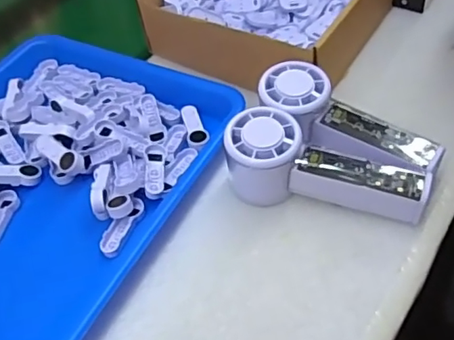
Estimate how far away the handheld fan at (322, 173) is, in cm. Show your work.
Opposite edges: (224, 149), (434, 174)
Physical size ≈ 16.2 cm
Apparent size = sqrt((434 - 224)^2 + (174 - 149)^2) = 211 px
Focal length ≈ 540 px
Distance = focal length * physical size / apparent size = 540 * 16.2 / 211 = 41.5 cm
